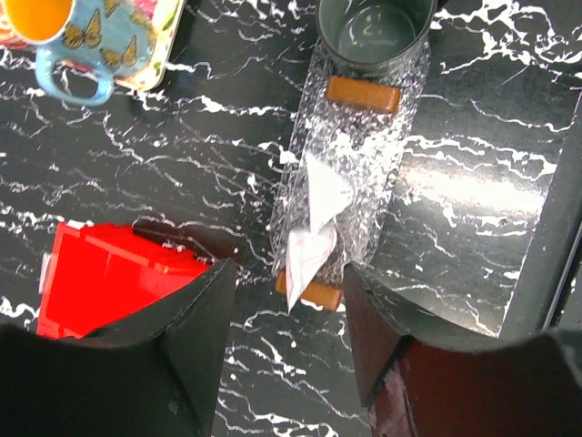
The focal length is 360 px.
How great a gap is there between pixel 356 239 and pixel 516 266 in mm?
155

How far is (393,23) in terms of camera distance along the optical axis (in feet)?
1.109

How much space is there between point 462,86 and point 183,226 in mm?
338

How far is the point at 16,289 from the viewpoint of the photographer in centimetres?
50.9

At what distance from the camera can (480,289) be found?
0.350 meters

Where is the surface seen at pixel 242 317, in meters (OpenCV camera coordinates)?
(-0.059, 0.113, 0.419)

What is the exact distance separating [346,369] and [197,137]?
0.314 m

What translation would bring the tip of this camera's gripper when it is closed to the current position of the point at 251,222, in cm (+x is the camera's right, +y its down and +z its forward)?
(-4.5, -1.8, 25.7)

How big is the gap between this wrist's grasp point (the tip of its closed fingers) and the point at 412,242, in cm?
24.8

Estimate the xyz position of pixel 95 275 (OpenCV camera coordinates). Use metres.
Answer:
(-0.250, 0.068, 0.446)

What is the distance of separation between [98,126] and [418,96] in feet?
1.267

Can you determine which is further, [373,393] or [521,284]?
[521,284]

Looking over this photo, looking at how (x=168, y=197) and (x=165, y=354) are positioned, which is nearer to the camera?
(x=165, y=354)

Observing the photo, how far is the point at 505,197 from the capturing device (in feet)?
1.109

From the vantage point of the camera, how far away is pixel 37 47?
1.077 ft

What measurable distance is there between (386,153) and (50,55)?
0.339m

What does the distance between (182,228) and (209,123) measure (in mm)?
129

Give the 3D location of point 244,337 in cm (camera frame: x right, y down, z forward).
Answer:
(-5.7, 13.7, 42.1)

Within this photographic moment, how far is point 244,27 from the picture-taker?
39.0 centimetres

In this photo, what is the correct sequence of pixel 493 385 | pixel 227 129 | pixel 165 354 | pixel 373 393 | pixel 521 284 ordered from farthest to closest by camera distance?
pixel 227 129 → pixel 521 284 → pixel 373 393 → pixel 165 354 → pixel 493 385

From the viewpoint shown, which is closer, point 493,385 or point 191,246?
point 493,385

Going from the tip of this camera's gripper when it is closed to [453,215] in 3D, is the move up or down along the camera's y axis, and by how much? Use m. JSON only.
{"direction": "up", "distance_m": 0.026}

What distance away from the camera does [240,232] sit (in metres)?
0.411

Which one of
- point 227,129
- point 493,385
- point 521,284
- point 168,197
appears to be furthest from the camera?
point 168,197

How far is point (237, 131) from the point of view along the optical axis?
402 mm

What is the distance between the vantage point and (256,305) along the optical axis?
0.413m

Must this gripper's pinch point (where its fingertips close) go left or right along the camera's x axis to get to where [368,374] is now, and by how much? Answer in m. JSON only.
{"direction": "right", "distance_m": 0.023}
